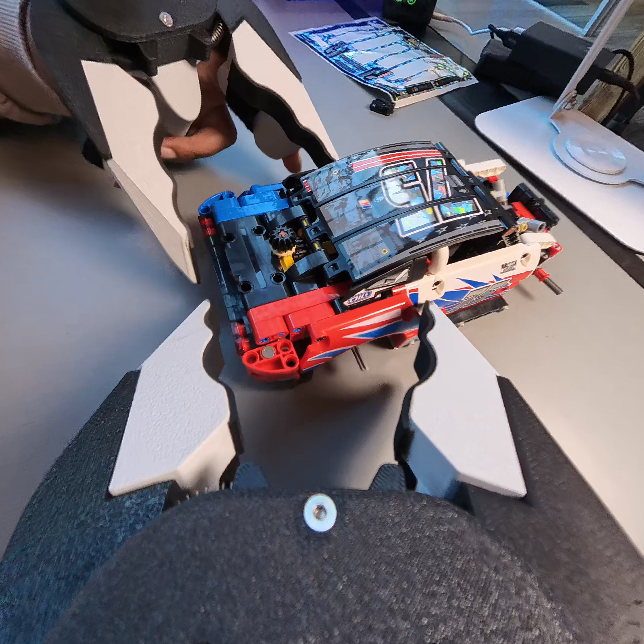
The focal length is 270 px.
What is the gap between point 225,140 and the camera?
201mm

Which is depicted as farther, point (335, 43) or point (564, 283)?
point (335, 43)

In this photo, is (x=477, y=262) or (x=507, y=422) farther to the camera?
(x=477, y=262)

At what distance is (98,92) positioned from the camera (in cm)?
12.1

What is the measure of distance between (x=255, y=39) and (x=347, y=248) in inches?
5.33

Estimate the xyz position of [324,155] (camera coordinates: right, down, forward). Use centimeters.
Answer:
(0.1, -10.9, 17.8)

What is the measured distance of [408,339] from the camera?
0.158 meters

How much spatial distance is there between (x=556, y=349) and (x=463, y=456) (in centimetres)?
18.2

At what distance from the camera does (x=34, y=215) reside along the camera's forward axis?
190 millimetres

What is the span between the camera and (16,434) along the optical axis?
133mm

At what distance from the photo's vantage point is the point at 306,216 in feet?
0.485

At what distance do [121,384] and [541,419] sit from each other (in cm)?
21.6

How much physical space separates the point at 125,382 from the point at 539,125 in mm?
460

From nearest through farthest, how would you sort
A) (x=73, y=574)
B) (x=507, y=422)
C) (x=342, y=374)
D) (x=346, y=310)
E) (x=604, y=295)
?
(x=73, y=574) < (x=507, y=422) < (x=346, y=310) < (x=342, y=374) < (x=604, y=295)

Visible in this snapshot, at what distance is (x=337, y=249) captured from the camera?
13.0cm

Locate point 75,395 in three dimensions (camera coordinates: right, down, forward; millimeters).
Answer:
(-131, 39, 144)

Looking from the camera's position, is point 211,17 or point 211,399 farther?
point 211,17

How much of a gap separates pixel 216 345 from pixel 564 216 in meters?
0.326

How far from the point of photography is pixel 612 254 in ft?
0.785

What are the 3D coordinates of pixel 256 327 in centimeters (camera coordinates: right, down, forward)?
(-3.1, 0.3, 12.5)

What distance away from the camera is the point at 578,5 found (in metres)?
2.890

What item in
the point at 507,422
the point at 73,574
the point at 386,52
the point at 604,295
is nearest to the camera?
the point at 73,574

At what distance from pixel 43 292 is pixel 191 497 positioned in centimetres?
18.4
